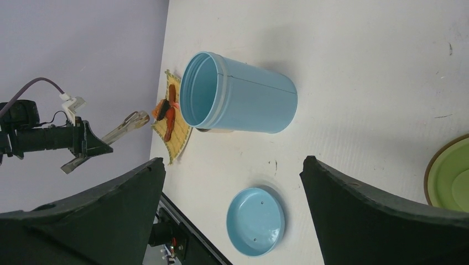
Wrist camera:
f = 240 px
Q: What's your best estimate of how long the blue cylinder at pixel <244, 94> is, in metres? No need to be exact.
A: That's around 0.19 m.
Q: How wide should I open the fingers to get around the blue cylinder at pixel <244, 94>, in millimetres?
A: I'd put it at 98 mm.
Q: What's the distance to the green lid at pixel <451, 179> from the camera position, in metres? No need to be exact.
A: I'd say 0.23 m.
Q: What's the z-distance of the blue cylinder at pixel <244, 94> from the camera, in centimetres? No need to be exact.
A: About 31 cm from the camera.
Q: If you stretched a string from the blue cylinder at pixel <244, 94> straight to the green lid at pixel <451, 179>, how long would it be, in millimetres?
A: approx 234 mm
